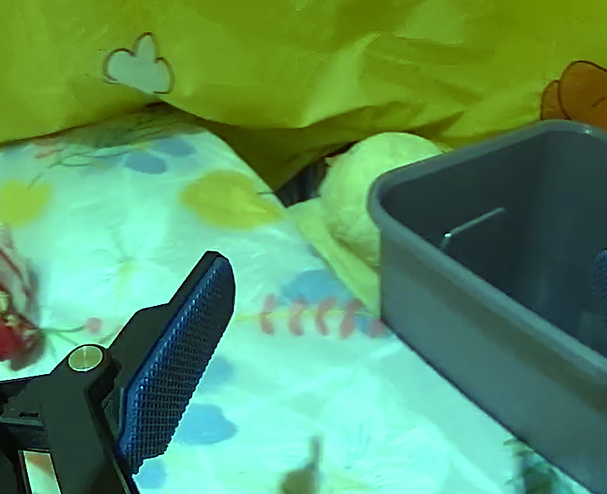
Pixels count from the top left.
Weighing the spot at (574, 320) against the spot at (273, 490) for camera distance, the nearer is the spot at (273, 490).
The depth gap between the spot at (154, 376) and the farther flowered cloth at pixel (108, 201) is 27.8 centimetres.
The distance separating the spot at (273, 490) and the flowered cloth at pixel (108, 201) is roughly 24.0 centimetres.
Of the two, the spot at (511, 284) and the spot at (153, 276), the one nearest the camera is the spot at (153, 276).
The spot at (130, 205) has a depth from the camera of 36.3 centimetres.
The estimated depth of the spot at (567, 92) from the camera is 41.7 centimetres.
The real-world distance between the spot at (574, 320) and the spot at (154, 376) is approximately 42.3 centimetres.
